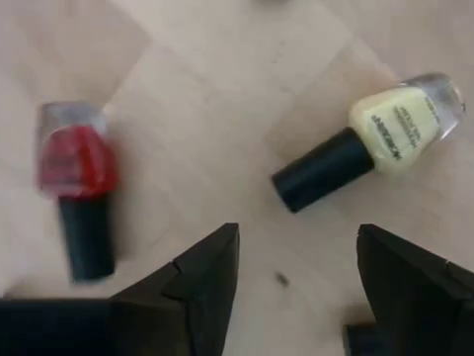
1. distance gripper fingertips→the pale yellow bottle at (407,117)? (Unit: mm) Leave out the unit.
51
